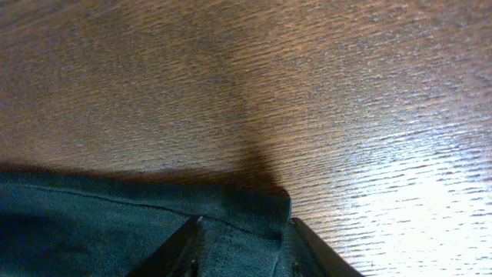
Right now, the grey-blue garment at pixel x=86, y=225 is 8.3cm from the gripper tips.
